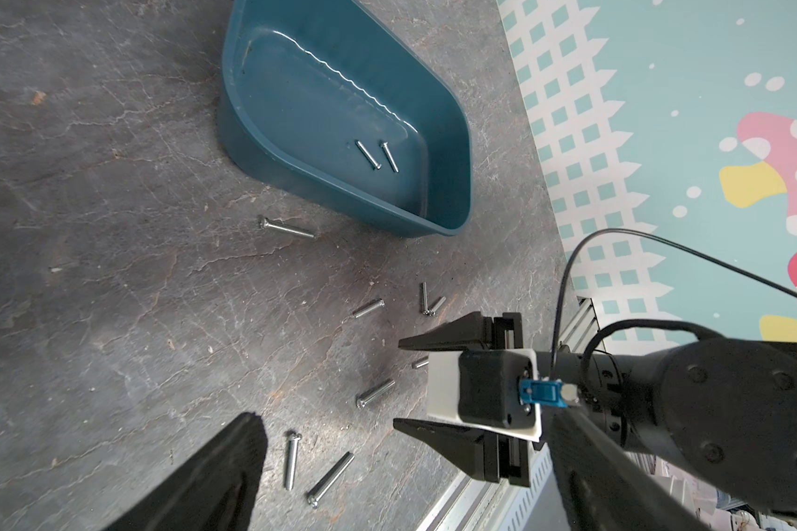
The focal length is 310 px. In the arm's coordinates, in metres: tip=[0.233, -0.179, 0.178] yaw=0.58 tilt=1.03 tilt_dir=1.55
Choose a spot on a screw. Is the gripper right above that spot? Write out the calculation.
Screw: pixel (325, 483)
Where the gripper would land: (237, 395)
Error right in the picture: about 0.070 m
Error up in the picture: about -0.061 m
Picture right, in the arm's axes = (cos(yaw), sin(yaw)) = (cos(0.58), sin(0.58)) = (0.836, 0.548)
Picture up, in the arm's axes = (-sin(yaw), cos(yaw)) = (-0.548, 0.836)
Move = error right * picture right + error up * picture up = 0.070 * (0.836, 0.548) + (-0.061) * (-0.548, 0.836) = (0.092, -0.013) m
New position = tip + move = (0.233, -0.179) + (0.092, -0.013) = (0.325, -0.192) m
Length of the move = sqrt(0.092^2 + (-0.013)^2) = 0.093 m
Lined up (within 0.02 m)? 0.093 >= 0.02, so no
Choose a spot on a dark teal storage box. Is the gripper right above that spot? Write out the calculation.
Dark teal storage box: pixel (325, 84)
Where the gripper would land: (237, 395)
Error right in the picture: about 0.036 m
Error up in the picture: about 0.258 m
Picture right, in the arm's axes = (cos(yaw), sin(yaw)) = (cos(0.58), sin(0.58)) = (0.836, 0.548)
Picture up, in the arm's axes = (-sin(yaw), cos(yaw)) = (-0.548, 0.836)
Move = error right * picture right + error up * picture up = 0.036 * (0.836, 0.548) + 0.258 * (-0.548, 0.836) = (-0.111, 0.235) m
New position = tip + move = (0.233, -0.179) + (-0.111, 0.235) = (0.122, 0.056) m
Length of the move = sqrt((-0.111)^2 + 0.235^2) = 0.260 m
Lined up (within 0.02 m)? 0.260 >= 0.02, so no
